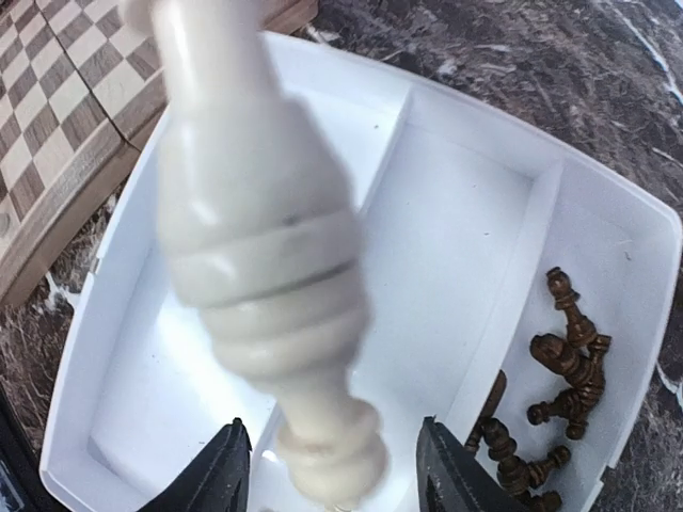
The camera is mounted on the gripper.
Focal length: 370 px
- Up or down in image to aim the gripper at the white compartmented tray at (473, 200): Up
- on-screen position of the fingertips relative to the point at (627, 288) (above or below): Below
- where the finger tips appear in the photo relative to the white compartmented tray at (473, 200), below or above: Below
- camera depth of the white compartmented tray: 17.7 cm
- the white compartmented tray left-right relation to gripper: Right
